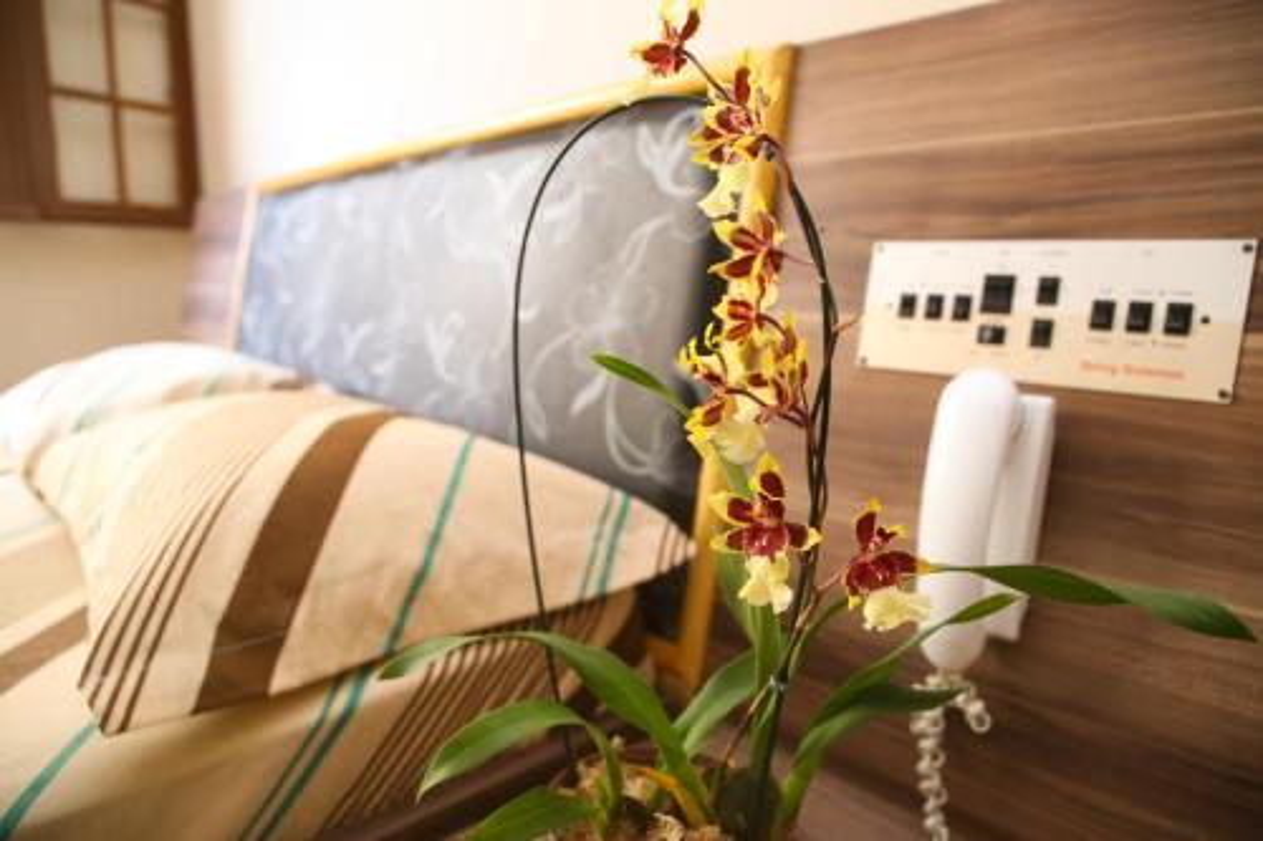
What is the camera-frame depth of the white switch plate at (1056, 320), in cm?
51.3
